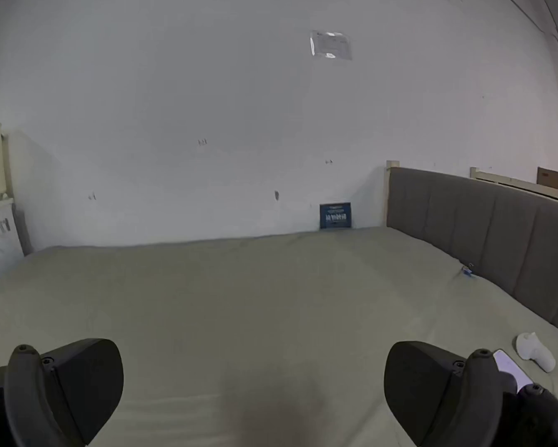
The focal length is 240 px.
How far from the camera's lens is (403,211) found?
101.8cm

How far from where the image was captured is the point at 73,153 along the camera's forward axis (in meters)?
0.893

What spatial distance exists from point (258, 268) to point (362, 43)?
1274 mm

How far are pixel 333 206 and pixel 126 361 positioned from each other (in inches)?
43.48

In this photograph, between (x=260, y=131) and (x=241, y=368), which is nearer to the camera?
(x=241, y=368)

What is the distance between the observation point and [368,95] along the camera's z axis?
109.0 centimetres

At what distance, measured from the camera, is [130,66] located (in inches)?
33.23

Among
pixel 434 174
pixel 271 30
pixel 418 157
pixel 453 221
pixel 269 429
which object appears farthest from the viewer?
pixel 418 157

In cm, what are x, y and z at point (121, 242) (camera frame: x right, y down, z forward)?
(-83.1, 10.0, 106.6)

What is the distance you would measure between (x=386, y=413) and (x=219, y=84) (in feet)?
4.138

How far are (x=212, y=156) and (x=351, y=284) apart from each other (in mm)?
817

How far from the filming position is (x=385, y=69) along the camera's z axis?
1.062 m

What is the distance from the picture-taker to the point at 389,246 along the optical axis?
880mm

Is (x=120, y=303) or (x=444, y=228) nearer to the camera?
(x=120, y=303)

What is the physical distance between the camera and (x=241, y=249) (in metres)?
0.950

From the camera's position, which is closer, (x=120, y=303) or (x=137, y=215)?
(x=120, y=303)

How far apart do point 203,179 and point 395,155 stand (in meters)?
1.040

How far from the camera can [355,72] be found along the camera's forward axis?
1.046 meters

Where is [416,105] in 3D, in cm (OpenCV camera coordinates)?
(82.8, -69.2, 114.3)

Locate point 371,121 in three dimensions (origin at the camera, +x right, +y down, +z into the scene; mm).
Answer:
(502, -541, 1129)

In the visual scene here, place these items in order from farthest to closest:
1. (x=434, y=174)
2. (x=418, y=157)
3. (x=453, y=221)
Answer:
(x=418, y=157) > (x=434, y=174) > (x=453, y=221)

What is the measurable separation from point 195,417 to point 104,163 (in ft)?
3.882

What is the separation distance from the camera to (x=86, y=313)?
1.553 ft
